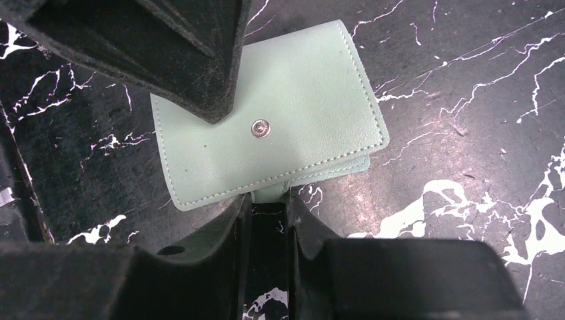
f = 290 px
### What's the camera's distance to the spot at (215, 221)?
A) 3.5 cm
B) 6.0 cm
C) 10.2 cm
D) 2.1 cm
C) 10.2 cm

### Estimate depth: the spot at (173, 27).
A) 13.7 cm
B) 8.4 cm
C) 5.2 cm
B) 8.4 cm

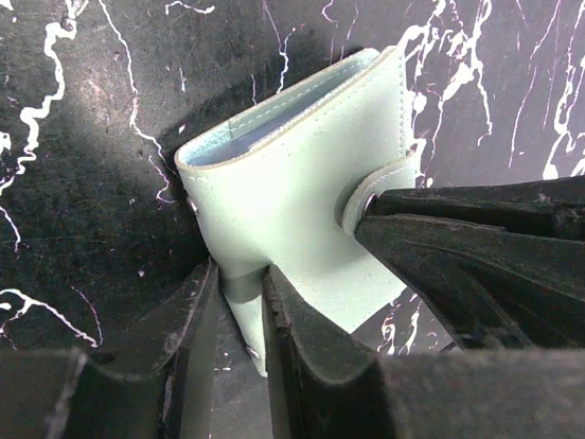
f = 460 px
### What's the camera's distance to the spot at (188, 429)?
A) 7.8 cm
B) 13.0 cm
A) 7.8 cm

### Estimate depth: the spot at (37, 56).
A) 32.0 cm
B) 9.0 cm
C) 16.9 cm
B) 9.0 cm

